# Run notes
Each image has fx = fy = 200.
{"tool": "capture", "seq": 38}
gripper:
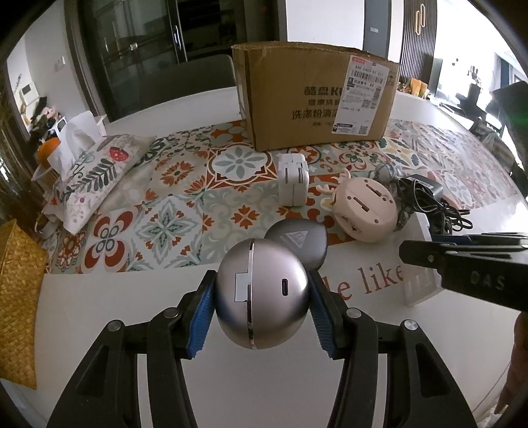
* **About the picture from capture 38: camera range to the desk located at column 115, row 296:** 165 mm
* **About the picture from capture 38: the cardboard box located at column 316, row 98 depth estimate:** 224 mm
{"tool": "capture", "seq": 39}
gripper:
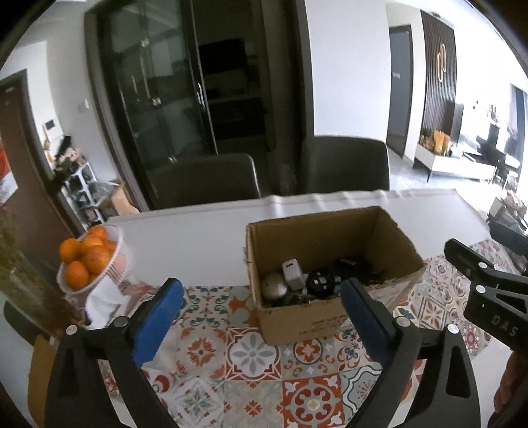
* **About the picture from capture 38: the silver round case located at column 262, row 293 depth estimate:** 94 mm
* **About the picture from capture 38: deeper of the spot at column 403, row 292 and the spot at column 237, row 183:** the spot at column 237, row 183
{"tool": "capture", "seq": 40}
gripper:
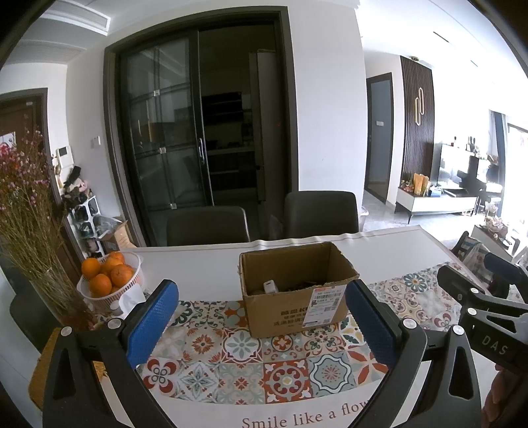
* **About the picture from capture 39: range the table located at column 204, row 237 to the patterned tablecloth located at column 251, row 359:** 332 mm
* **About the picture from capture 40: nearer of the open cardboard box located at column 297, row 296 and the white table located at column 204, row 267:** the open cardboard box
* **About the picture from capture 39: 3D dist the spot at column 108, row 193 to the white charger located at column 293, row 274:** 1678 mm
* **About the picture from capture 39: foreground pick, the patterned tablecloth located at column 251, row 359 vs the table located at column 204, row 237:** the patterned tablecloth
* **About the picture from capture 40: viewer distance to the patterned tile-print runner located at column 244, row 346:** 404 mm
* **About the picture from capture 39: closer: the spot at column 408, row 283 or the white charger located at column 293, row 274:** the spot at column 408, row 283
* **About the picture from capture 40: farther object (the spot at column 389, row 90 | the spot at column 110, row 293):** the spot at column 389, row 90
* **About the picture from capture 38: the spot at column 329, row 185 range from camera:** 236 mm
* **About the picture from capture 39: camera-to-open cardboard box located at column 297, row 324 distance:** 228 mm
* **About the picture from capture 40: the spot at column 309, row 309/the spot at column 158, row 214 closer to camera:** the spot at column 309, row 309
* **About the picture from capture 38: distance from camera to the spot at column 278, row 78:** 196 mm
